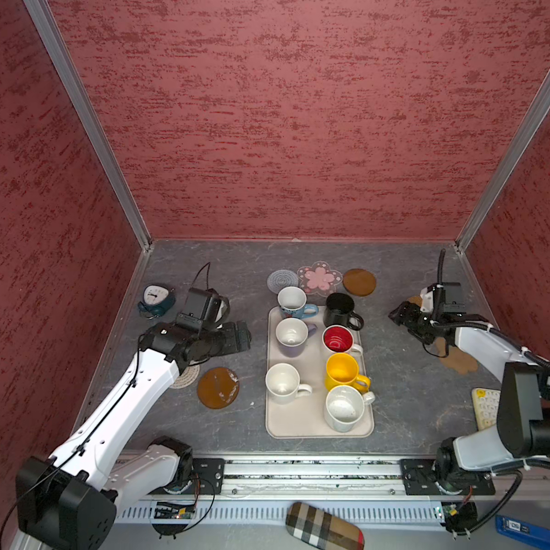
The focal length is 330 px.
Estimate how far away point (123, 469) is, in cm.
53.4
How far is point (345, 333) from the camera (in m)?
0.911
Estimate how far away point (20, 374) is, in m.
0.699
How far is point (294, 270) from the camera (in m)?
1.145
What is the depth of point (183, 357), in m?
0.541
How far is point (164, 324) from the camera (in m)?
0.563
